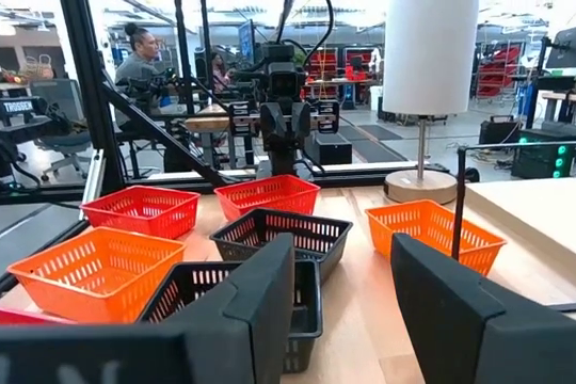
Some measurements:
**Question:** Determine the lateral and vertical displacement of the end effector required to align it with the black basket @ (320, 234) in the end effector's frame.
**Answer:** 0.004 m left and 0.186 m down

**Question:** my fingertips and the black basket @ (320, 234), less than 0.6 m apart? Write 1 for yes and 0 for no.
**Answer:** 1

